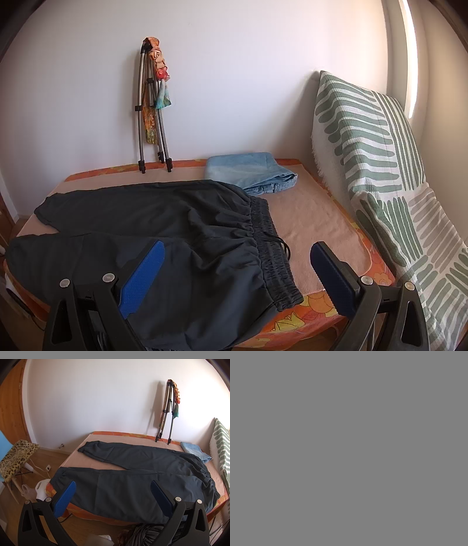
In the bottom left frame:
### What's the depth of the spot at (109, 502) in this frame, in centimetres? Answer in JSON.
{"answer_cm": 24}

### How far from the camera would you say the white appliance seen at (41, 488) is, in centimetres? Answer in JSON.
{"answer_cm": 37}

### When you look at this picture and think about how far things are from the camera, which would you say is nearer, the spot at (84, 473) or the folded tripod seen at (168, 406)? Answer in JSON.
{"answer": "spot at (84, 473)"}

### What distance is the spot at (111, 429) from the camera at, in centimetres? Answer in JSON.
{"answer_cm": 69}

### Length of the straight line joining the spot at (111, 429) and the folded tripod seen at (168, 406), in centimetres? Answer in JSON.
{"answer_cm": 46}

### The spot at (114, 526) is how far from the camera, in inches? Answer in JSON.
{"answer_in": 16}

